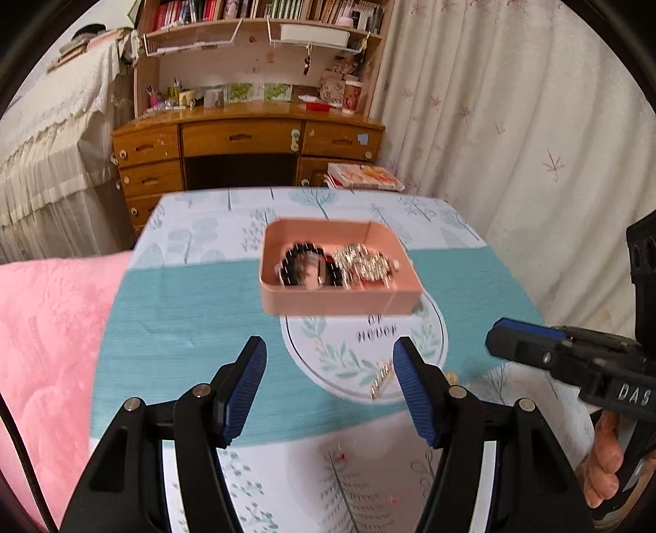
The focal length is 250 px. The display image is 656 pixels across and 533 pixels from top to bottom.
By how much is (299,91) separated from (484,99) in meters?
1.089

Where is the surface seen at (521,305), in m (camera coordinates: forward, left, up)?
(0.354, -0.352, -0.048)

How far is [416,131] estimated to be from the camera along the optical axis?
805 mm

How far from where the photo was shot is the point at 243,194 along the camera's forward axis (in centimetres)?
45.1

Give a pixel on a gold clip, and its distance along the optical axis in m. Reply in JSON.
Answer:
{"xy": [381, 381], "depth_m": 0.236}

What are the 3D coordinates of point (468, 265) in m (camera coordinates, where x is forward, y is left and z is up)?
(0.404, -0.256, 0.023)

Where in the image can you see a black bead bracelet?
[306,267]

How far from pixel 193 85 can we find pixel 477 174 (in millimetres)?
1461

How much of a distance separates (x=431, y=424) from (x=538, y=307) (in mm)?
593

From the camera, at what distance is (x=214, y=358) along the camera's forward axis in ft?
0.740

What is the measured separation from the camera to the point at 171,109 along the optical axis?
0.867 meters

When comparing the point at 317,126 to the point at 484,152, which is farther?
the point at 317,126

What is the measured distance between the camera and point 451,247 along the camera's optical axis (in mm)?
437

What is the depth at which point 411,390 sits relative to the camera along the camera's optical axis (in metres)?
0.090

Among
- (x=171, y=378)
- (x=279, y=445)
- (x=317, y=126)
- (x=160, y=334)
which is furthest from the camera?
(x=317, y=126)

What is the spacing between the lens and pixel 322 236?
1.173 feet

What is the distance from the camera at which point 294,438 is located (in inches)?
7.31

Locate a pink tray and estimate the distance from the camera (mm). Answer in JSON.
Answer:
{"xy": [340, 304], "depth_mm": 269}

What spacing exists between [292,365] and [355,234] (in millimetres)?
210

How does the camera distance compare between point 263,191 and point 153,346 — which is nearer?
point 153,346

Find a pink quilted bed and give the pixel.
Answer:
(45, 349)
